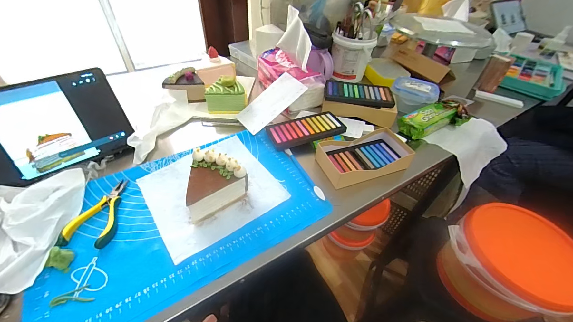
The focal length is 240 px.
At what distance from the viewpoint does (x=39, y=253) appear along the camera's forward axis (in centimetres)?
31.0

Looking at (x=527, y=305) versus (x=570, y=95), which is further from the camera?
(x=570, y=95)

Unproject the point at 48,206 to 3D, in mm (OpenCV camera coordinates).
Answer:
(-337, 65, 345)

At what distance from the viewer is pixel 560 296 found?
22.00 inches

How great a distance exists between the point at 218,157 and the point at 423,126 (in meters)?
0.419

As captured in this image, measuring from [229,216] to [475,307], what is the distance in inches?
23.84

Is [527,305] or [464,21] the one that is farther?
[464,21]

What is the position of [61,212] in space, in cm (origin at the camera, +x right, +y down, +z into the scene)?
(-32.0, 7.4, 34.6)

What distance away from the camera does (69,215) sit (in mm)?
351

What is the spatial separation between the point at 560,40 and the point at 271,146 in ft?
3.513

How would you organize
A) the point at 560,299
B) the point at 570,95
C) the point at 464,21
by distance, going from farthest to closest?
the point at 570,95 > the point at 464,21 > the point at 560,299

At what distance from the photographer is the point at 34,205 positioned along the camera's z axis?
339 millimetres

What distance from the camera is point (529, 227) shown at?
63.2 cm

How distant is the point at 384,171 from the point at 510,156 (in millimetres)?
842

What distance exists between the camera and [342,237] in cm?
96.1

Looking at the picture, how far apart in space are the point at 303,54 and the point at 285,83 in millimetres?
72

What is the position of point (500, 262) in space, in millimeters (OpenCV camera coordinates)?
(675, 319, 767)

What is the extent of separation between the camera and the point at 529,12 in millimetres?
1203

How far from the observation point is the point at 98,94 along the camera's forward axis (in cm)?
44.3

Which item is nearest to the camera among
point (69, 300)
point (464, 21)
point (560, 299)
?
point (69, 300)

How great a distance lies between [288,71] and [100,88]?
1.233 ft

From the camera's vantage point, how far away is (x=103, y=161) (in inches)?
17.62
